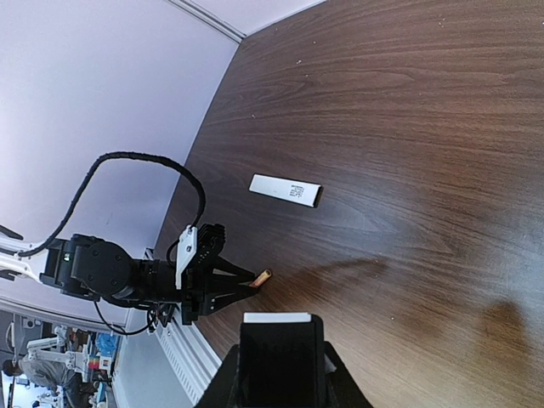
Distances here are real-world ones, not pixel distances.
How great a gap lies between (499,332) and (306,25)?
61.0cm

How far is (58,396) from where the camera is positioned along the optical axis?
203.2cm

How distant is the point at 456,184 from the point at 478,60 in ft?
0.490

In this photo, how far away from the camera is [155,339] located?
0.598 meters

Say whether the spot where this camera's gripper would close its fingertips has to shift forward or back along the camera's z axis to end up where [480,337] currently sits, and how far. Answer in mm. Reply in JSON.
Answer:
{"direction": "forward", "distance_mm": 81}

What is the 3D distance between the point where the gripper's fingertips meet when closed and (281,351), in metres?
0.027

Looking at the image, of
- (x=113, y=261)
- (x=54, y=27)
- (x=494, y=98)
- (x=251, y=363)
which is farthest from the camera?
(x=54, y=27)

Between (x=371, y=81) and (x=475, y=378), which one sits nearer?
(x=475, y=378)

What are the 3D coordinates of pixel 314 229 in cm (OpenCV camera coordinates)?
(4.6, 3.2, 34.9)

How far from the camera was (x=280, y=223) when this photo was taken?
1.307 ft

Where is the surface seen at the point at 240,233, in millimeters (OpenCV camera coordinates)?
(-58, 50, 463)

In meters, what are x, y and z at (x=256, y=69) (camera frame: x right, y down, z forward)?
(-0.047, -0.313, 0.629)

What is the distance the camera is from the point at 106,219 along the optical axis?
711 mm

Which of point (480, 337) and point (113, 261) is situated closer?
point (480, 337)

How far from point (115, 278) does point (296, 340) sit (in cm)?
27.5

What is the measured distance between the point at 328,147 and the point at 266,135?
159mm

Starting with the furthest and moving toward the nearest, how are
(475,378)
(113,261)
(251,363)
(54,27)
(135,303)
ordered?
(54,27) → (135,303) → (113,261) → (475,378) → (251,363)

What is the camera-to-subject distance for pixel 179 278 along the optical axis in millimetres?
320

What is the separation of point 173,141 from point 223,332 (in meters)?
0.576

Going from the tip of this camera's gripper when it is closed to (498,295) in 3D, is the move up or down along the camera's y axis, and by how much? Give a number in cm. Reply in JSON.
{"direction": "down", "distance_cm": 2.0}

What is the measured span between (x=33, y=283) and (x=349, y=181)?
2.863ft

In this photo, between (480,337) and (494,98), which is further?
(494,98)

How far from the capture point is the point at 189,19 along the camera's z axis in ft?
2.404

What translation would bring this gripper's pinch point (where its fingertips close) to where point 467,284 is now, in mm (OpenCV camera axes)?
(158, 14, 106)

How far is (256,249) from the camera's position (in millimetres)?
420

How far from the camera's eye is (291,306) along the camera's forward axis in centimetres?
33.7

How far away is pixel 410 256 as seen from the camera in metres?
0.246
